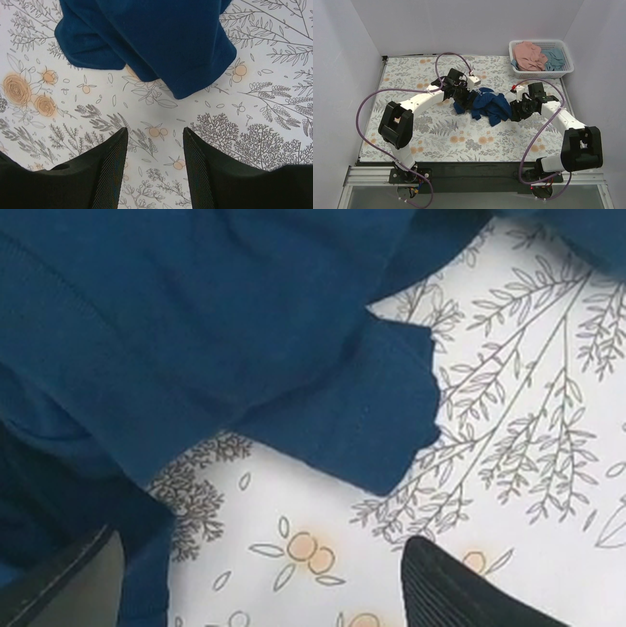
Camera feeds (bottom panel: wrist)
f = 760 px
aim check on the navy shirt near (182,240), tolerance 4.8 cm
(yes/no)
Answer: Yes.
Range to the navy shirt near (182,240)? Give it in centimeters. Use a full sentence.
Answer: The range from the camera to the navy shirt near (182,240) is 15.9 cm.
